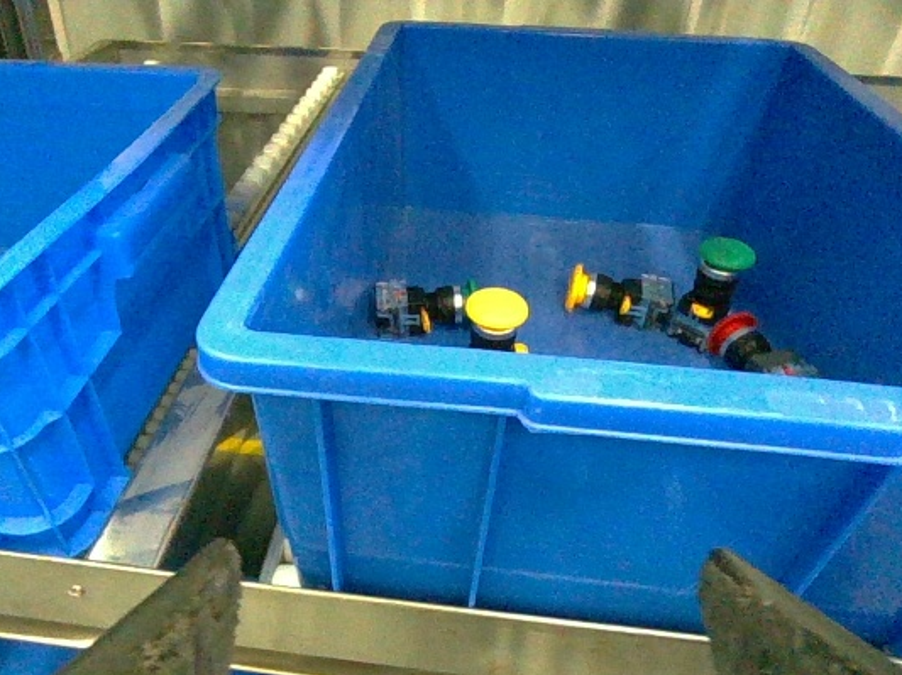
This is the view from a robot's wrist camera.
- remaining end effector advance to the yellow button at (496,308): 13.0 inches
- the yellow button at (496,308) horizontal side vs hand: right
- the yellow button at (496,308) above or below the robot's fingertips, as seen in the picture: above
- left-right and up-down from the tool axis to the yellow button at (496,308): right: 2.1 inches, down: 3.4 inches
